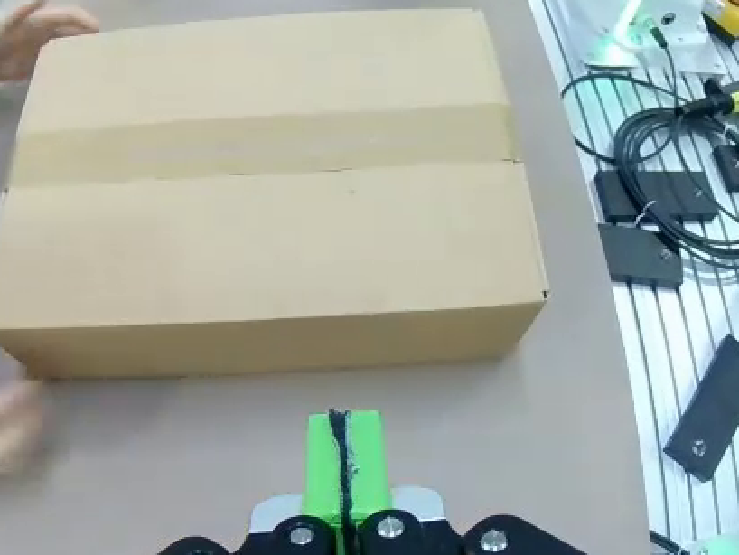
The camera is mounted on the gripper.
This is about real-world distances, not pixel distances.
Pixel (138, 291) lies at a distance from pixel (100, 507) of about 16.4 centimeters.
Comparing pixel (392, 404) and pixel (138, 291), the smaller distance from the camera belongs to pixel (138, 291).
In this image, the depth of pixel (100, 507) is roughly 40.8 centimeters.
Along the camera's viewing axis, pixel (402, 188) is 40.9 centimeters out.
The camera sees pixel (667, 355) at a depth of 63.7 centimeters.
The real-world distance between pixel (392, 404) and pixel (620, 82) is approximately 58.3 centimeters.
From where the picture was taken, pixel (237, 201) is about 40.1 centimeters away.
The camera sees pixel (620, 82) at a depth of 80.0 centimeters.
